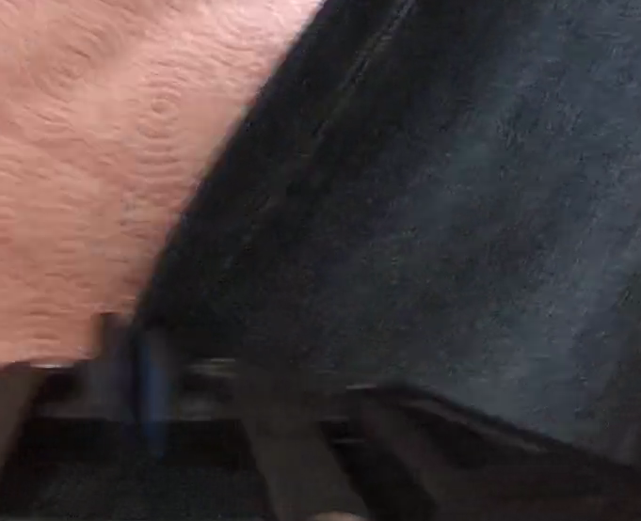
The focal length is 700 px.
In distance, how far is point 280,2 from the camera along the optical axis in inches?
6.23

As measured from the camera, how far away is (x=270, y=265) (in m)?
0.152

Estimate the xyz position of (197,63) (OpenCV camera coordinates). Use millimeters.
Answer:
(-27, -45, 155)

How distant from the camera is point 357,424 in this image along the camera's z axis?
9.1 centimetres

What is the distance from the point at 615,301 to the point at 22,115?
0.142 meters

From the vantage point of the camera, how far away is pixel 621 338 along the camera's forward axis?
0.148 metres

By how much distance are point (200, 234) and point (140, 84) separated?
3.9 cm

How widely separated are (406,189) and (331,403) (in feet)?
0.223

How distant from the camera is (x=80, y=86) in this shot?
0.502ft

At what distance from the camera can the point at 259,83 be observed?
15.4 cm

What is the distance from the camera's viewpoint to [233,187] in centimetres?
14.8

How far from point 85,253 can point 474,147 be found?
88 millimetres

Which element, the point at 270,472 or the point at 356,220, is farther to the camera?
the point at 356,220

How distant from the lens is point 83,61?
0.506 feet

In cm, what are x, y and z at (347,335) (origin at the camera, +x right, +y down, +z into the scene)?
(0.6, 1.5, 14.7)

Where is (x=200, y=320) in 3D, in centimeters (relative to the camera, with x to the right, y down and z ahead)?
(-2.5, 1.3, 14.8)

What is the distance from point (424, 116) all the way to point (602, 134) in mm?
43

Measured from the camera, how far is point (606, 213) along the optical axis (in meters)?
0.149

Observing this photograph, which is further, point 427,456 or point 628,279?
point 628,279

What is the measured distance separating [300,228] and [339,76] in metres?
0.034
